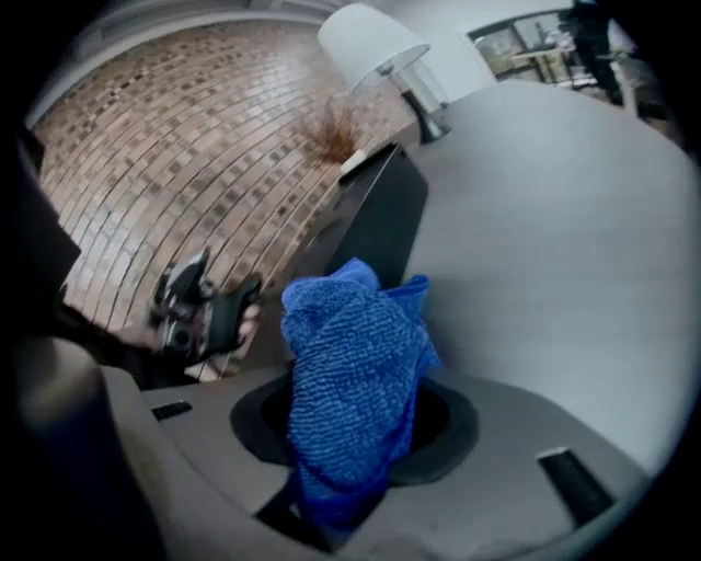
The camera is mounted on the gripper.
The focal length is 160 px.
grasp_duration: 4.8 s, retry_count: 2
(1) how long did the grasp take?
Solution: 4.8 s
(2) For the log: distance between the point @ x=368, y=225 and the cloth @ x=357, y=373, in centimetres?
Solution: 11.9
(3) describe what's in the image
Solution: A wrist or gripper camera view of a blue cloth at the gripper, next to a grey surface with a lamp, with a brick floor or wall and someone's hand on a dark device at the left.
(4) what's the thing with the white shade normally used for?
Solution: It's a lamp, used to light up a room or desk.
